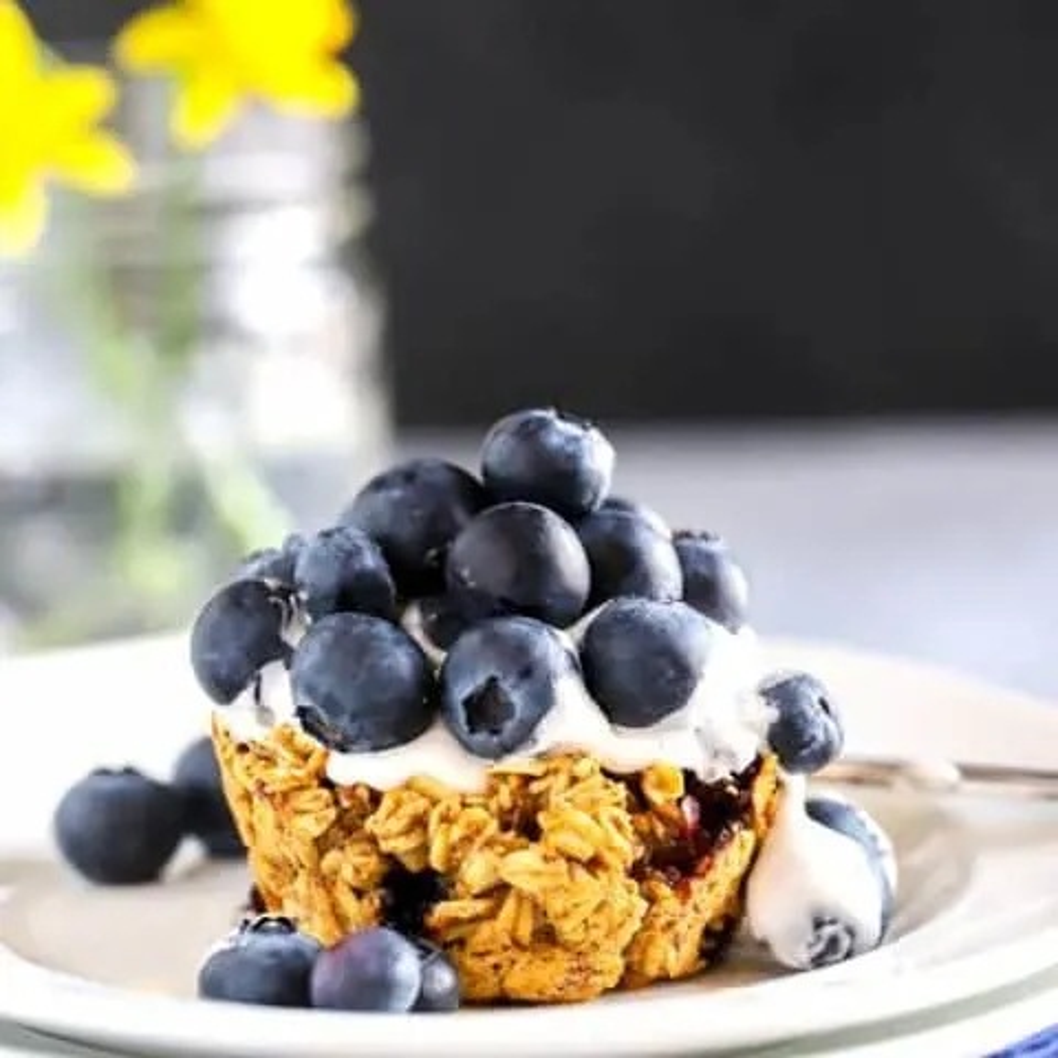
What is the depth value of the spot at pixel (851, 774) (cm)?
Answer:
Somewhere near 61 cm.
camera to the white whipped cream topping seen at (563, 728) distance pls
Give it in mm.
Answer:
About 535 mm.
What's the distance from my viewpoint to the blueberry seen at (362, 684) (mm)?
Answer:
532 mm, roughly.
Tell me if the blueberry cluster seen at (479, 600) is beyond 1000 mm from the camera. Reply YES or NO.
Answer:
NO
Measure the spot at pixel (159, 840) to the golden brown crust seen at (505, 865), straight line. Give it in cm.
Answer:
8 cm
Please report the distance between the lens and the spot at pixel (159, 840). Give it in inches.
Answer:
The spot at pixel (159, 840) sits about 24 in away.
